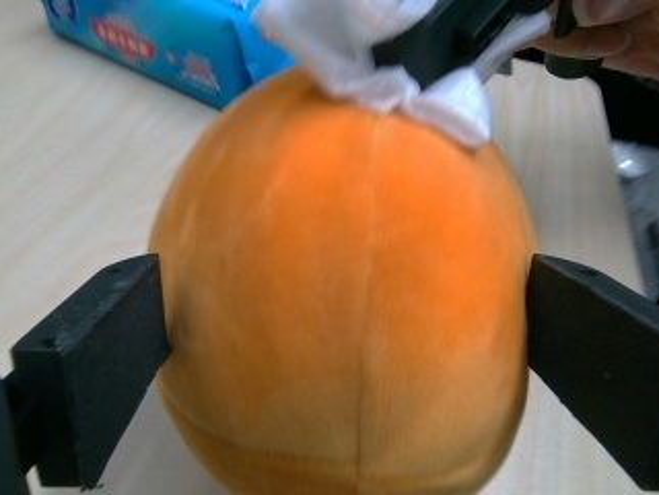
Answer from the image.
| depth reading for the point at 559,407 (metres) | 0.183 |
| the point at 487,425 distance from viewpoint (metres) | 0.080 |
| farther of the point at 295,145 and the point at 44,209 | point at 44,209 |
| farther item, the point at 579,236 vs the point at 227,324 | point at 579,236 |
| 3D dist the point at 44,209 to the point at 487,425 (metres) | 0.226 |
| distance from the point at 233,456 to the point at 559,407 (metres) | 0.151 |
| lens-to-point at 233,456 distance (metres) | 0.081 |
